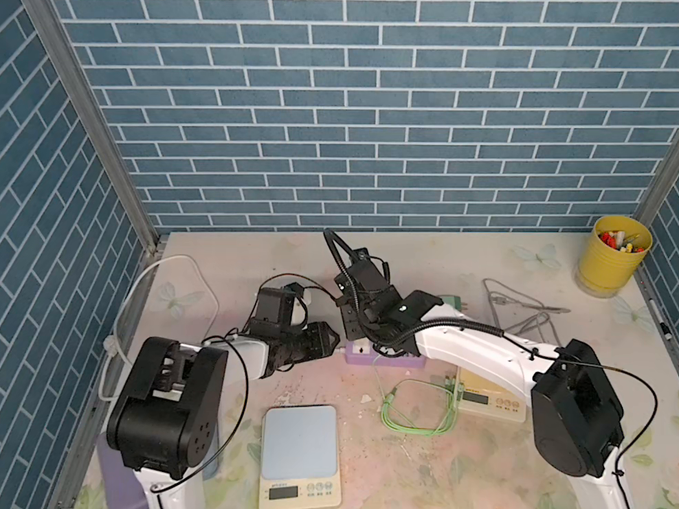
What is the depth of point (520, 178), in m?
1.145
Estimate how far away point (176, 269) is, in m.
1.173
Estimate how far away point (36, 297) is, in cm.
85.4
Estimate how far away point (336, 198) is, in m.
1.176
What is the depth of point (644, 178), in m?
1.147
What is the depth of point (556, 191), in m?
1.171
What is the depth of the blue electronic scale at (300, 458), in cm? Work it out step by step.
Edges: (261, 458), (338, 458)
Actual size ~ 13.2 cm
Apparent size = 338 - 261 = 77 px
Focal length ~ 510 px
Depth = focal length * actual size / apparent size = 510 * 13.2 / 77 = 87.4 cm
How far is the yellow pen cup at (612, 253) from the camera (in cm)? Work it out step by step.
Edges: (590, 288), (634, 218)
Actual size ~ 17.0 cm
Apparent size = sqrt((634 - 590)**2 + (288 - 218)**2) = 83 px
Depth = focal length * actual size / apparent size = 510 * 17.0 / 83 = 104.5 cm
